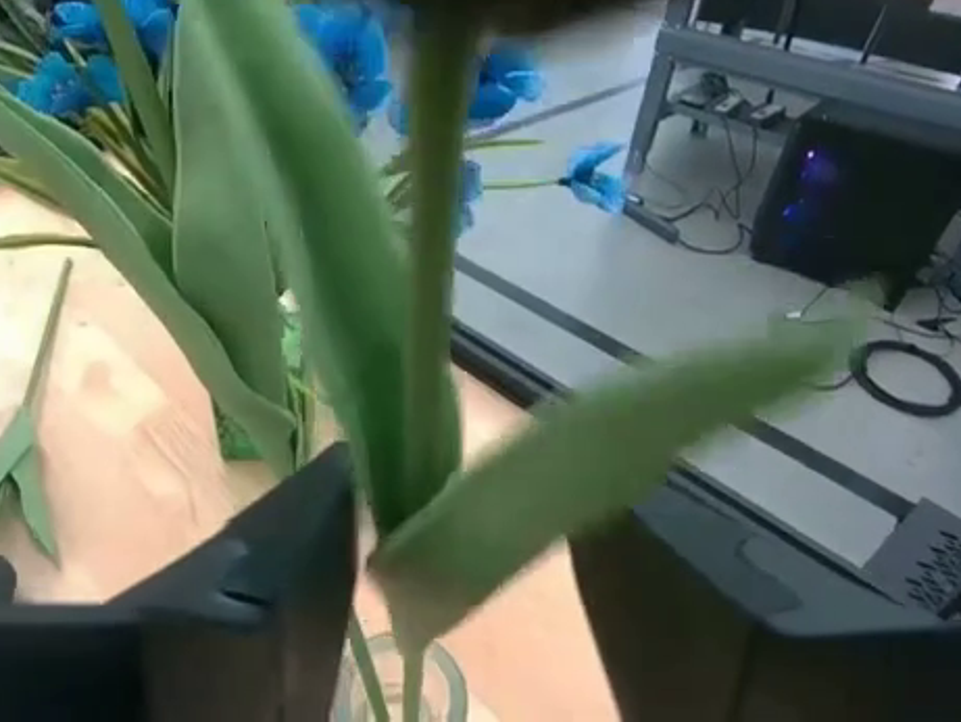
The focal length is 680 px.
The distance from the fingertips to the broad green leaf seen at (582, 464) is 38 mm.
